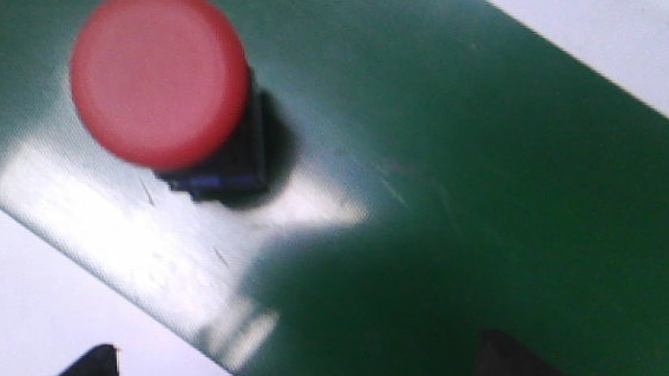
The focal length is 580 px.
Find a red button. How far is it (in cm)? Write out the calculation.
Position in the image: (158, 60)
Opposite edges: (84, 26), (235, 126)
Apparent span = √((235 - 84)² + (126 - 26)²) = 181 px
True span ≈ 3.4 cm
Depth = focal length × true span / apparent span = 580 × 3.4 / 181 = 10.9 cm
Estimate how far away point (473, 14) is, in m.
0.195
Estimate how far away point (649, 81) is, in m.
0.259
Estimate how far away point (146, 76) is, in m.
0.108
